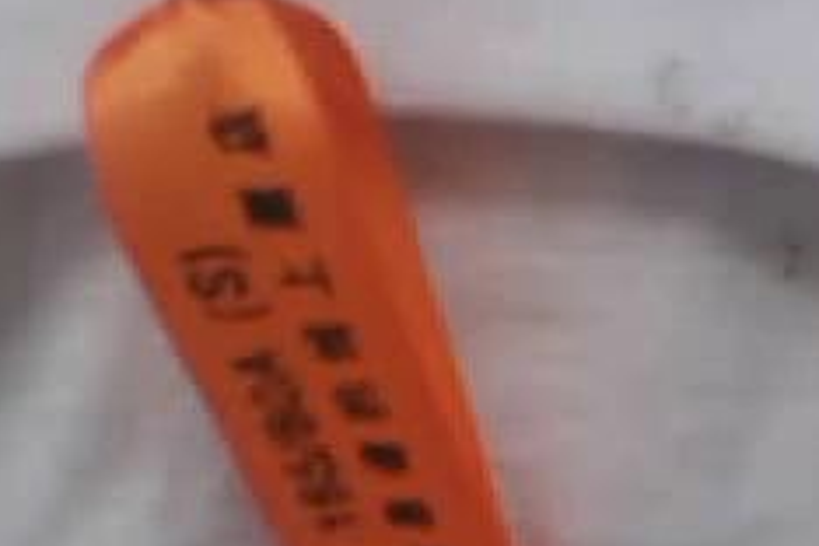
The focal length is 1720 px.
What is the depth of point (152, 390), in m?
0.113
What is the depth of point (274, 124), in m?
0.092
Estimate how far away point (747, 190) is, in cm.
10.9
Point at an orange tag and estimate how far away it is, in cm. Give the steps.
Position in the image: (246, 180)
Edges: (191, 371), (428, 285)
Apparent size = sqrt((428 - 191)^2 + (371 - 285)^2) = 252 px
True size ≈ 1.5 cm
Depth = focal length * true size / apparent size = 1720 * 1.5 / 252 = 10.2 cm
